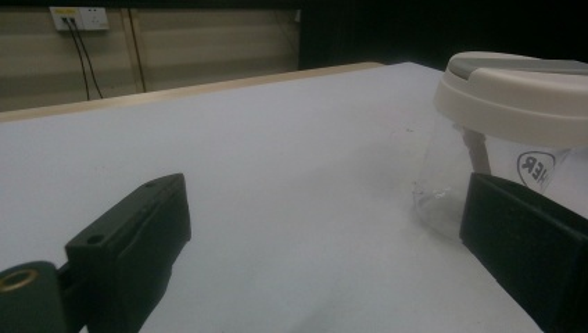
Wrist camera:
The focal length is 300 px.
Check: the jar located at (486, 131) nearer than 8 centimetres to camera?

No.

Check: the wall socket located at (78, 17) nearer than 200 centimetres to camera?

Yes.

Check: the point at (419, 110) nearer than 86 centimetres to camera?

Yes.

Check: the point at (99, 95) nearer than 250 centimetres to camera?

Yes.

